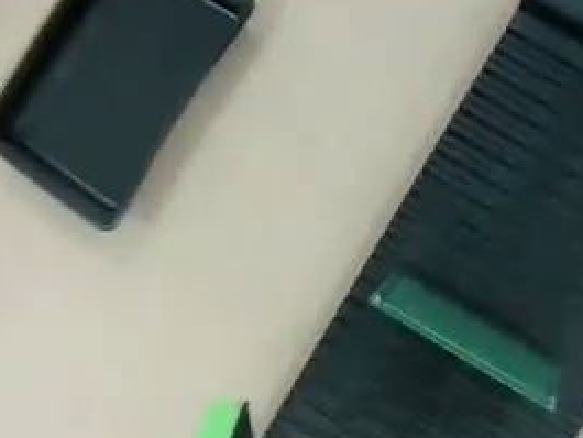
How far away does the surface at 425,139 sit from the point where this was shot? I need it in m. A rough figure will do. 0.53 m
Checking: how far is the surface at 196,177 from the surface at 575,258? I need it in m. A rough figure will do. 0.27 m
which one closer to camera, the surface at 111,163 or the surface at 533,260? The surface at 533,260
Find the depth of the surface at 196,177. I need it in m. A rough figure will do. 0.56 m
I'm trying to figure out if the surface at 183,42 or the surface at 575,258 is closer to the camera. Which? The surface at 575,258
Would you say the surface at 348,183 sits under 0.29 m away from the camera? Nope
